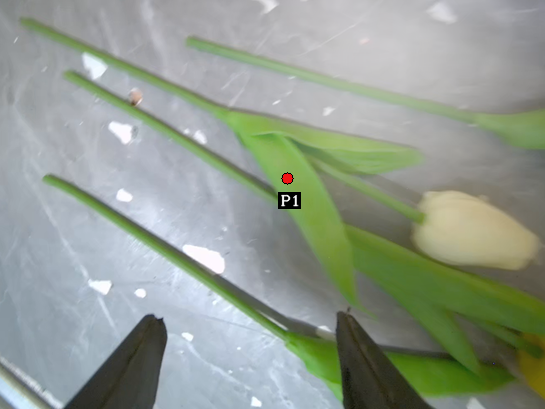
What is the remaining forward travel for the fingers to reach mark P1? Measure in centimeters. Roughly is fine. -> About 6 cm
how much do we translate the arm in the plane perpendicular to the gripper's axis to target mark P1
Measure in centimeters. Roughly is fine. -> 2 cm right, 2 cm up
